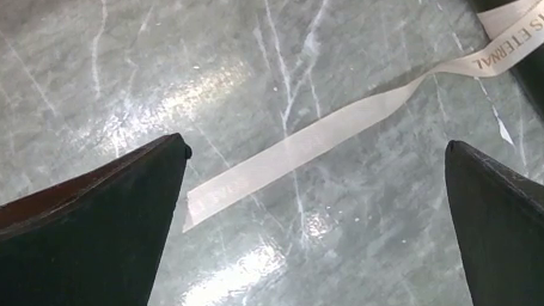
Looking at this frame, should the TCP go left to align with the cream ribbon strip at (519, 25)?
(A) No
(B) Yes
A
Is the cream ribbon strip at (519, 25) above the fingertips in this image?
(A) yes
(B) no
A
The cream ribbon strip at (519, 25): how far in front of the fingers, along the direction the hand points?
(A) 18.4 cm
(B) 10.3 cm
A
